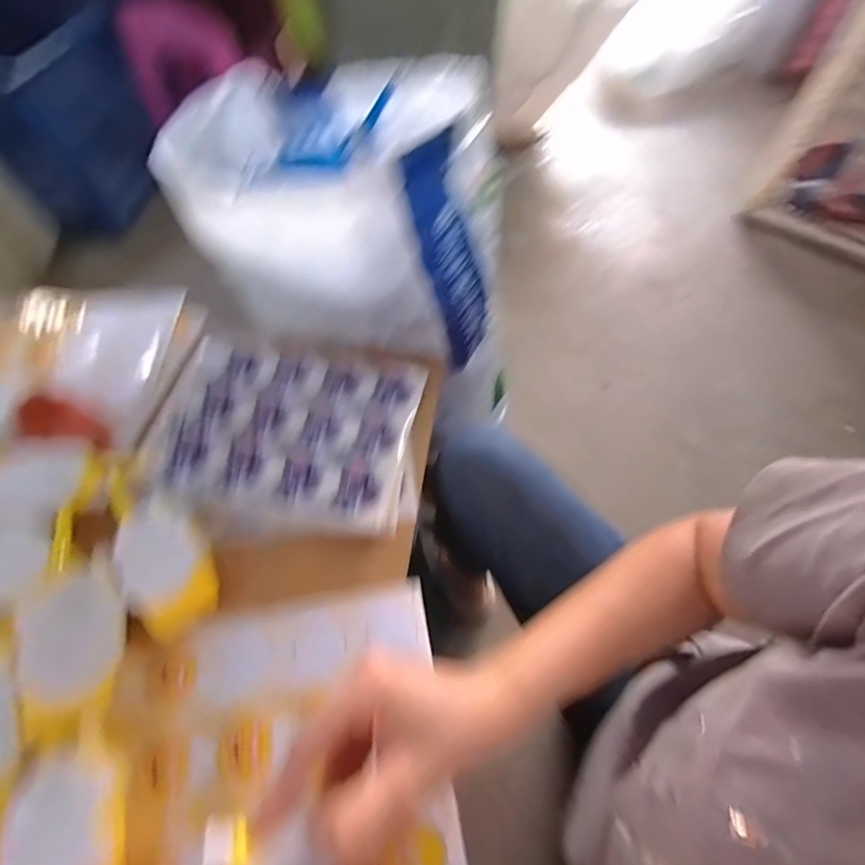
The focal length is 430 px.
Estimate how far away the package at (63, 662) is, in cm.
33.5
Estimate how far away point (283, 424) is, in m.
0.45
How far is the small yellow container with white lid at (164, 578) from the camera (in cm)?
37.9
